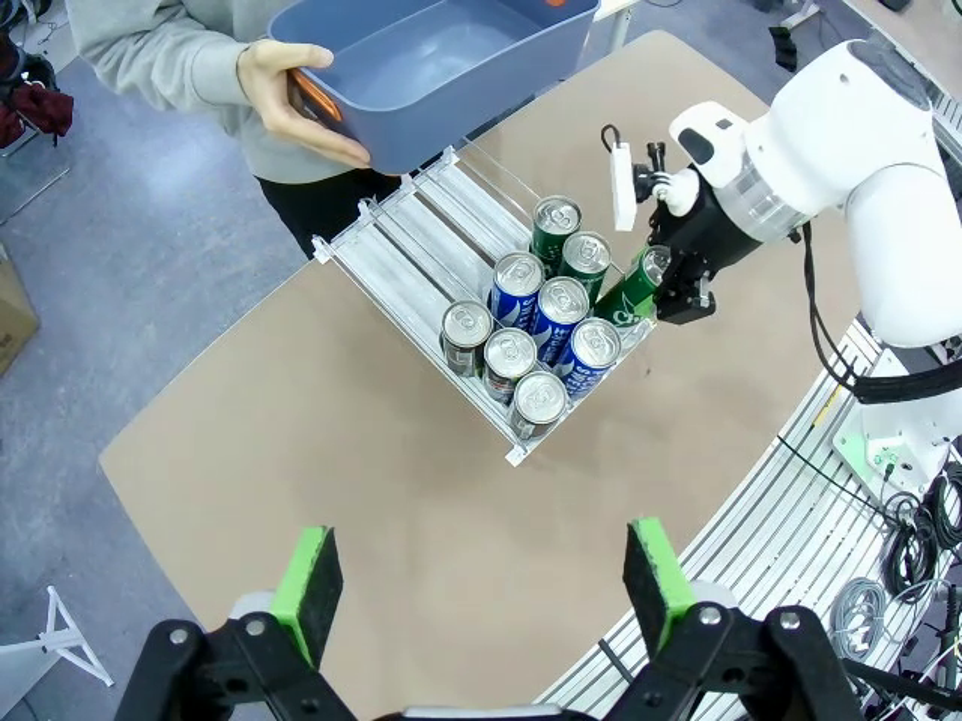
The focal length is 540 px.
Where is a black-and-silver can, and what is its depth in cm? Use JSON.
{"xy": [466, 323], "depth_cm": 53.9}
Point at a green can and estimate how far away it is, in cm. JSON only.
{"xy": [626, 304], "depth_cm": 55.6}
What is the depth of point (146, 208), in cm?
172.6
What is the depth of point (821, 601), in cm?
58.1
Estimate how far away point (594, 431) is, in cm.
63.6
